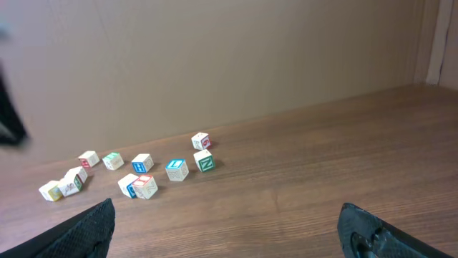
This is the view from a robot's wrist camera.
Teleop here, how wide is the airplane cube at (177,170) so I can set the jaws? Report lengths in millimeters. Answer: From the image, the width of the airplane cube at (177,170) is estimated at 39 millimeters.
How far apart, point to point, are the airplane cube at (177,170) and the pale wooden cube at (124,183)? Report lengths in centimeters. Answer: In the real scene, the airplane cube at (177,170) and the pale wooden cube at (124,183) are separated by 9.8 centimeters, point to point.
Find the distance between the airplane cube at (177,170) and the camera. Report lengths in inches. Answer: The airplane cube at (177,170) is at a depth of 17.2 inches.
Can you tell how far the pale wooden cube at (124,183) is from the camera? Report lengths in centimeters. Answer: The estimated depth of the pale wooden cube at (124,183) from the camera is 42.7 centimeters.
